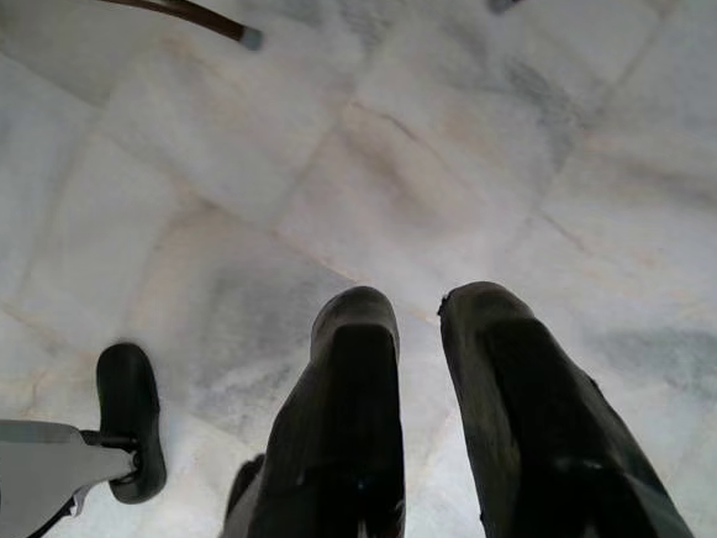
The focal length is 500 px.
How far back from the lens is the spot at (446, 268) in m?
0.653

Report the point-to-point distance between the spot at (183, 216) and the spot at (178, 124). (in m)
0.123

Can you measure the spot at (280, 300) to the spot at (465, 146) in m?
0.315

distance camera the spot at (465, 146)
(in m)
0.652

Find the distance between the spot at (280, 300) and the camera. (in m)
0.654

Camera distance of the spot at (6, 173) in m?
0.646

